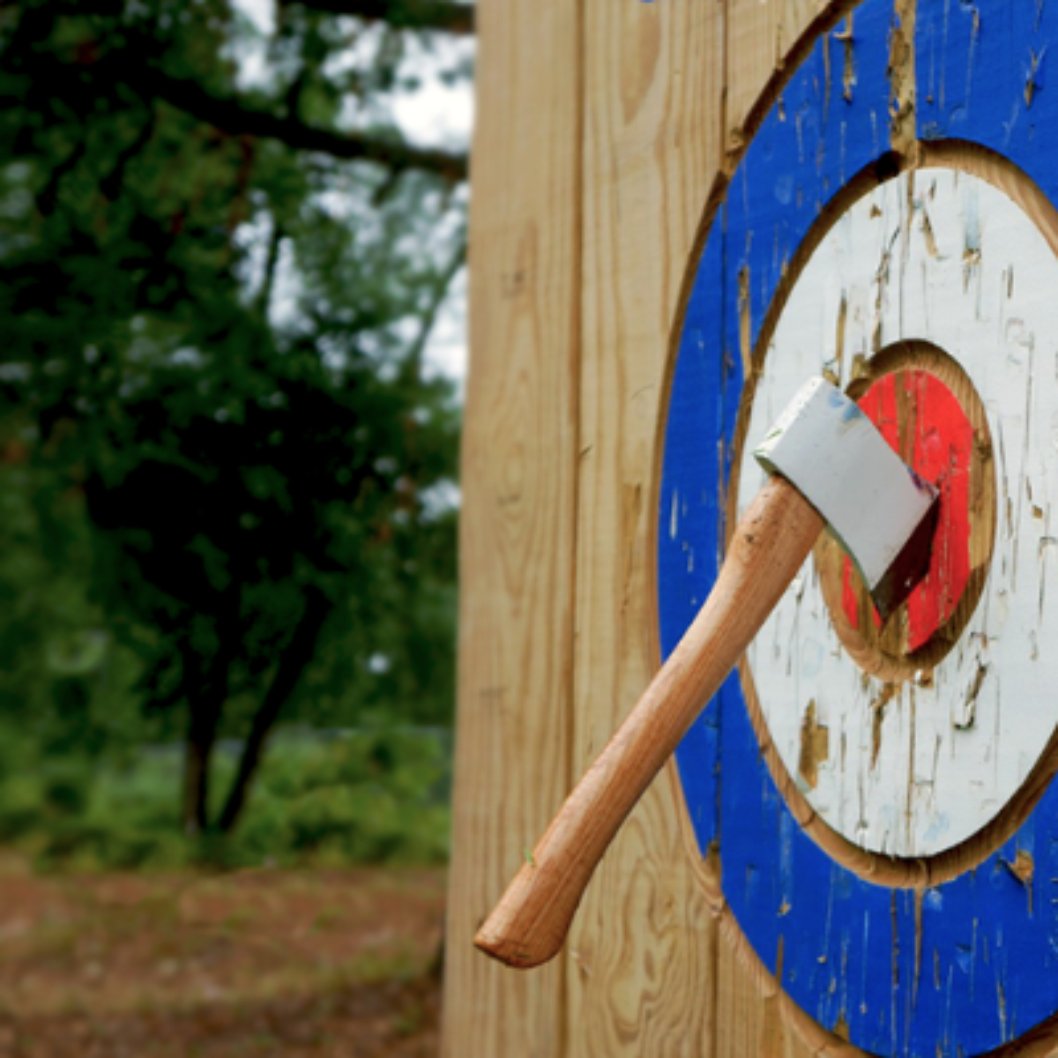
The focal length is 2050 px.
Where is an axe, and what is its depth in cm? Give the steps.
Position in the image: (736, 607)
Edges: (493, 956), (879, 437)
Size in the image = √((879 − 493)² + (956 − 437)²) = 647 px
Physical size ≈ 41.8 cm
Depth = focal length × physical size ÷ size in the image = 2050 × 41.8 ÷ 647 = 132.4 cm
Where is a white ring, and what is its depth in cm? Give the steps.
Position in the image: (1038, 540)
Edges: (921, 853), (964, 175)
Size in the image = √((964 − 921)² + (853 − 175)²) = 679 px
Physical size ≈ 45.6 cm
Depth = focal length × physical size ÷ size in the image = 2050 × 45.6 ÷ 679 = 137.7 cm
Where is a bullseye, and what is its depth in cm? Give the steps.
Position in the image: (961, 509)
Edges: (911, 657), (937, 350)
Size in the image = √((937 − 911)² + (657 − 350)²) = 308 px
Physical size ≈ 21.1 cm
Depth = focal length × physical size ÷ size in the image = 2050 × 21.1 ÷ 308 = 140.4 cm
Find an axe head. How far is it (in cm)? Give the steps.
Position in the image: (855, 488)
Edges: (792, 398), (919, 580)
Size in the image = √((919 − 792)² + (580 − 398)²) = 222 px
Physical size ≈ 14.6 cm
Depth = focal length × physical size ÷ size in the image = 2050 × 14.6 ÷ 222 = 134.8 cm
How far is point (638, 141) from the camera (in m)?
1.751
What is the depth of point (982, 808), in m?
1.347
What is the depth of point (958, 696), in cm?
137.5
